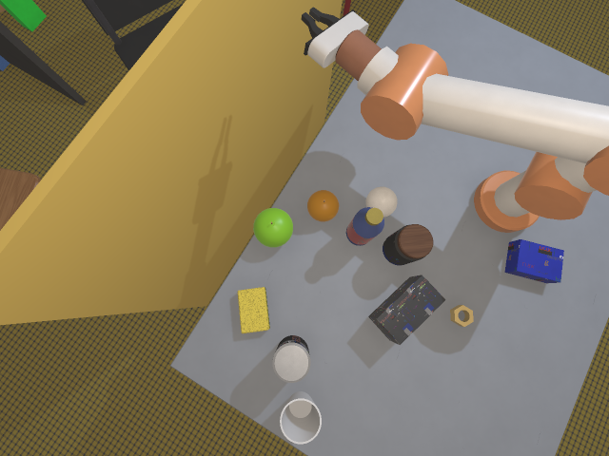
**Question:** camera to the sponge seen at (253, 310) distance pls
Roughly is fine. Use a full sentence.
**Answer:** The sponge seen at (253, 310) is at a depth of 68cm.

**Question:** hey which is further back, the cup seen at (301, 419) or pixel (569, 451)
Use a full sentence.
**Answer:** When the cup seen at (301, 419) and pixel (569, 451) are compared by camera distance, the farther is pixel (569, 451).

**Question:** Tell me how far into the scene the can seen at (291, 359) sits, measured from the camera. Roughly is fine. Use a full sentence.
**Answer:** Along the camera's viewing axis, the can seen at (291, 359) is 58cm out.

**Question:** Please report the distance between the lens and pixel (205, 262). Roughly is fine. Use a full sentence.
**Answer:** The distance from the camera to pixel (205, 262) is 124cm.

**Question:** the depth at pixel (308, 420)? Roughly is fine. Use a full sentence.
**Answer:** In camera coordinates, pixel (308, 420) has a depth of 64cm.

